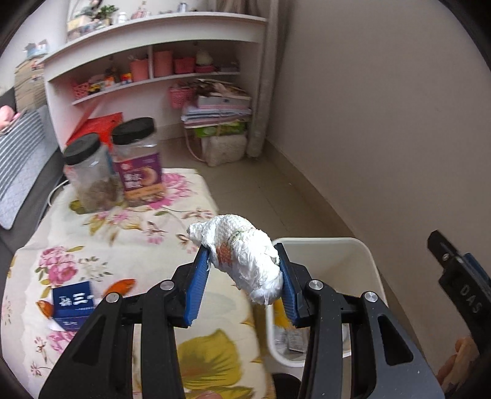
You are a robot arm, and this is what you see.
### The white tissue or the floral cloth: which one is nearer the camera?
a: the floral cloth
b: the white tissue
b: the white tissue

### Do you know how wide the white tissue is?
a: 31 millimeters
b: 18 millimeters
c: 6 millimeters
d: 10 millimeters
a: 31 millimeters

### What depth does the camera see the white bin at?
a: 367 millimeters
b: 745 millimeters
a: 367 millimeters

